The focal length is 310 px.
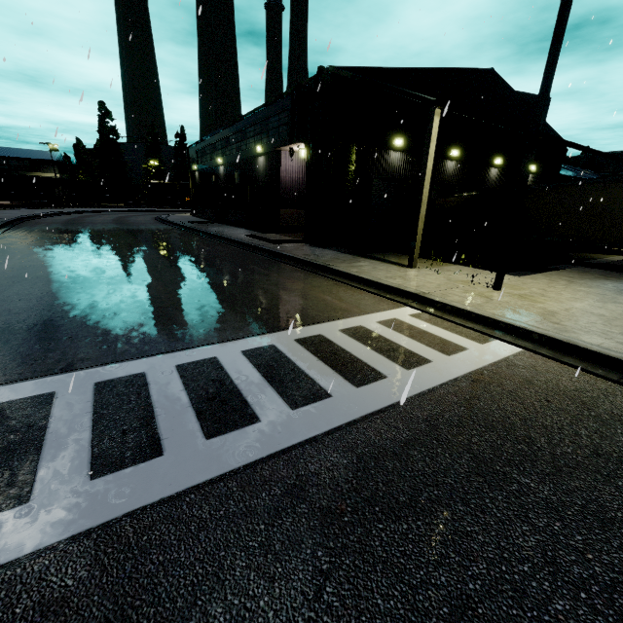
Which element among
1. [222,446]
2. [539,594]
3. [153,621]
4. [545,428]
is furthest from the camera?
[545,428]

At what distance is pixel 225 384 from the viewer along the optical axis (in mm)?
4410

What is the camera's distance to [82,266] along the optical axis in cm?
1119

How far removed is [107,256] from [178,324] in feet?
30.5

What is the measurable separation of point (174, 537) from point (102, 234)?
23.1m

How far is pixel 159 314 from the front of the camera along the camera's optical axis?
22.6 ft

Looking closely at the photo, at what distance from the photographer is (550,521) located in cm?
266

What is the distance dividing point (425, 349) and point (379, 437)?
2.69m

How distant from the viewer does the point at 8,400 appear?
390cm

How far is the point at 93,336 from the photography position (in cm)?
573

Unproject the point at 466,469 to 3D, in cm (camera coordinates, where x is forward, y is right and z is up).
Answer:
(315, 157, -160)

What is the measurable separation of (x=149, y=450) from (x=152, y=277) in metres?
7.98

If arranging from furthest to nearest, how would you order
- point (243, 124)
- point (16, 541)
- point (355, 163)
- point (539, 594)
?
point (243, 124) → point (355, 163) → point (16, 541) → point (539, 594)

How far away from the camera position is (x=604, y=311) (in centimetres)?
761

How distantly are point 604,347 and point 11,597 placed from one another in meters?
7.98

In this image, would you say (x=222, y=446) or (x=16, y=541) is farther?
(x=222, y=446)

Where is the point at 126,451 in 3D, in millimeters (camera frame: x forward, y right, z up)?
(3201, -1906, -1436)

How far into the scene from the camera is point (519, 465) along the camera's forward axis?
322 cm

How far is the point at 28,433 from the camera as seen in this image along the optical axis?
3.38 m

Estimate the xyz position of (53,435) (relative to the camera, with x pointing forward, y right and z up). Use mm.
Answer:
(3365, -2792, -1341)

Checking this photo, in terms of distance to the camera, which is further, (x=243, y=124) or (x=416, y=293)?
(x=243, y=124)

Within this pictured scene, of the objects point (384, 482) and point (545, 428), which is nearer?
point (384, 482)

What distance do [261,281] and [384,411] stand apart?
6.96m
